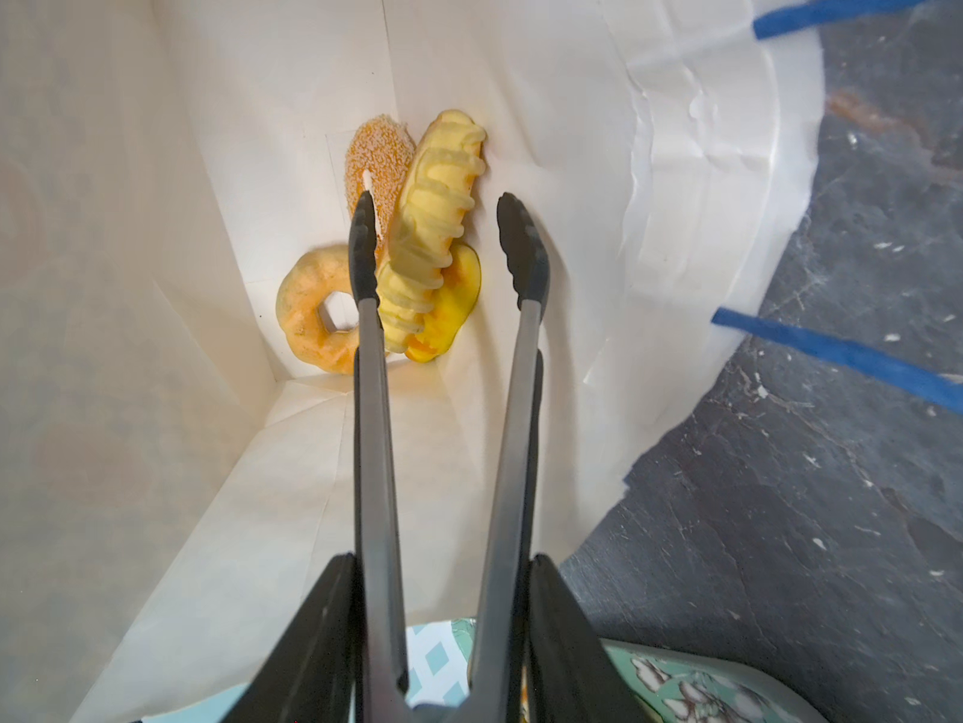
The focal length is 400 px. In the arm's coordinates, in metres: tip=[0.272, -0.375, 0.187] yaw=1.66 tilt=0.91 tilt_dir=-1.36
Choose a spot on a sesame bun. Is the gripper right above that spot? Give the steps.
Sesame bun: pixel (379, 150)
Where the gripper would land: (734, 333)
Offset right in the image ≈ -0.199 m
Offset up in the image ≈ 0.056 m
Image right, in the arm's axes = (cos(yaw), sin(yaw)) = (cos(1.66), sin(1.66)) = (-0.089, 0.996)
Image up, in the arm's axes = (-sin(yaw), cos(yaw)) = (-0.996, -0.089)
Move = offset right · image right + offset up · image up = -0.199 · (-0.089, 0.996) + 0.056 · (-0.996, -0.089) = (-0.038, -0.203) m
Target = tip + move = (0.272, -0.375) + (-0.038, -0.203) = (0.234, -0.578) m
Distance to move = √((-0.038)² + (-0.203)²) = 0.207 m
Lined up (within 0.02 m)? 0.207 ≥ 0.02, so no
